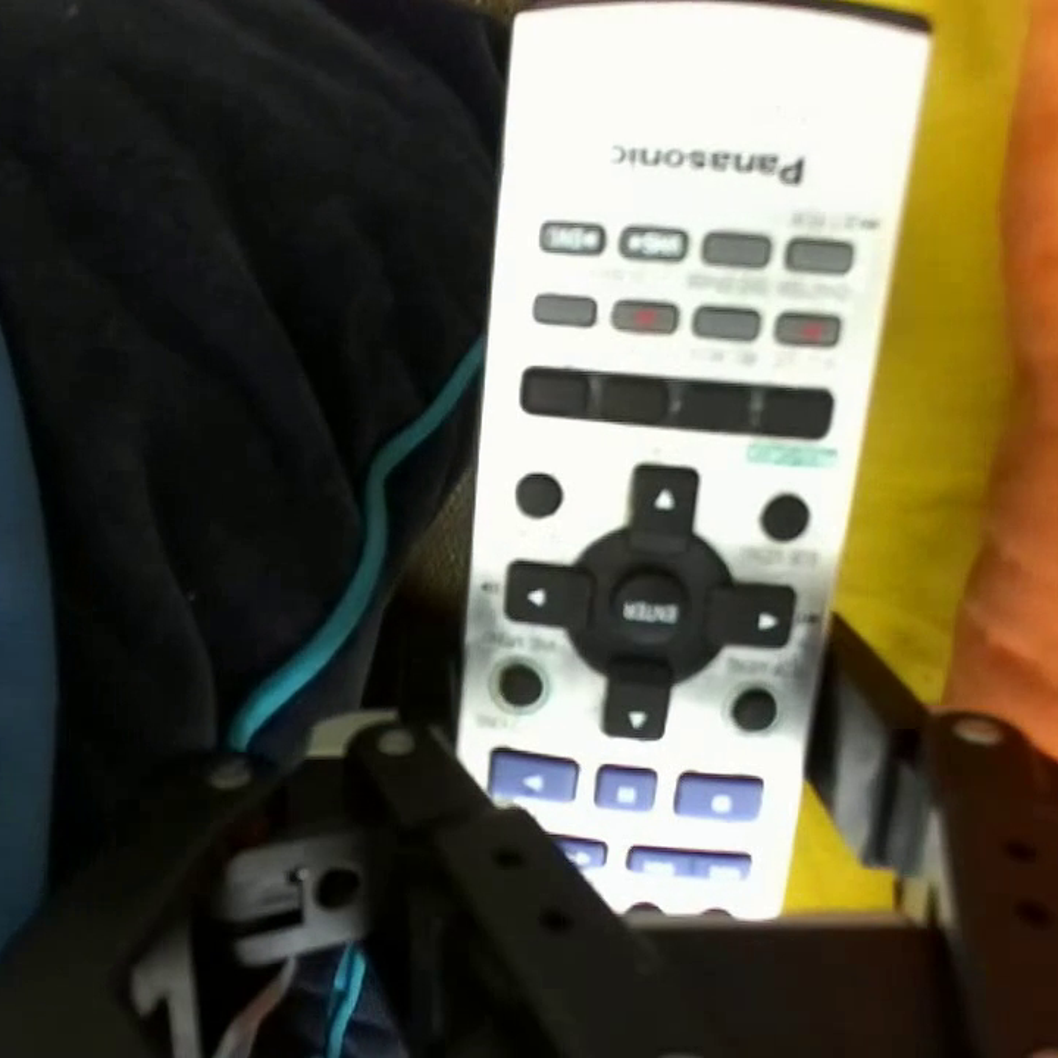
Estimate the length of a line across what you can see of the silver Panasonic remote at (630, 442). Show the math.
Physical size: about 5.0 cm
Edge pixels: (483, 423), (854, 472)
Apparent size = sqrt((854 - 483)^2 + (472 - 423)^2) = 374 px
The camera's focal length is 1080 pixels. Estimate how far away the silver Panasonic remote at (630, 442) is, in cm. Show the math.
Distance = focal length * physical size / apparent size = 1080 * 5.0 / 374 = 14.4 cm
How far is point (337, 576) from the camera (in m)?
0.177
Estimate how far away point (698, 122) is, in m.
0.133
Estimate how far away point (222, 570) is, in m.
0.161
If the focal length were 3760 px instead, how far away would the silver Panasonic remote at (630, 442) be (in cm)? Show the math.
Distance = focal length * physical size / apparent size = 3760 * 5.0 / 374 = 50.3 cm
